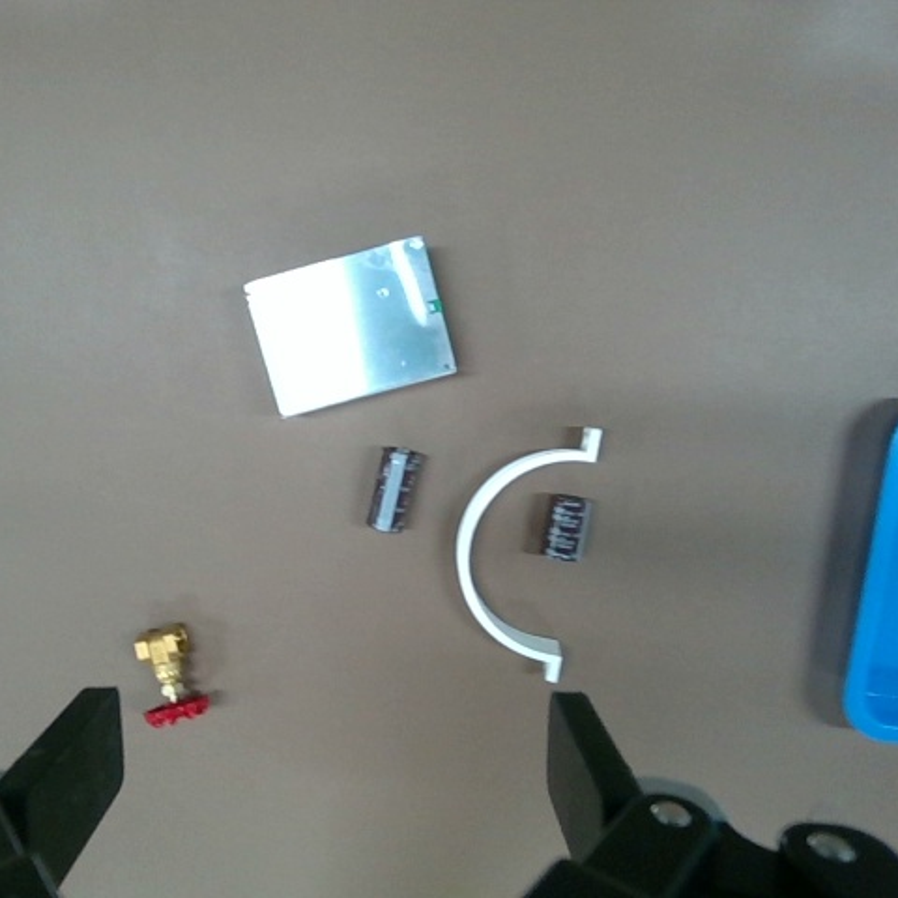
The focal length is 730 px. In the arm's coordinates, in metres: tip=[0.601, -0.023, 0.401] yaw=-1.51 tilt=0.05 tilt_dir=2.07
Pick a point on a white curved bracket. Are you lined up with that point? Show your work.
White curved bracket: at (543, 650)
Spot straight below the gripper: (390, 484)
Error right in the image ≈ 0.116 m
Error up in the image ≈ -0.134 m
Image right, in the arm's axes = (cos(yaw), sin(yaw)) = (cos(-1.51), sin(-1.51)) = (0.061, -0.998)
Image up, in the arm's axes = (-sin(yaw), cos(yaw)) = (0.998, 0.061)
Move = error right * image right + error up * image up = 0.116 * (0.061, -0.998) + (-0.134) * (0.998, 0.061) = (-0.127, -0.124) m
Target = tip + move = (0.601, -0.023) + (-0.127, -0.124) = (0.474, -0.147) m
Distance to move = sqrt((-0.127)^2 + (-0.124)^2) = 0.177 m
Lined up (within 0.02 m)? 0.177 >= 0.02, so no
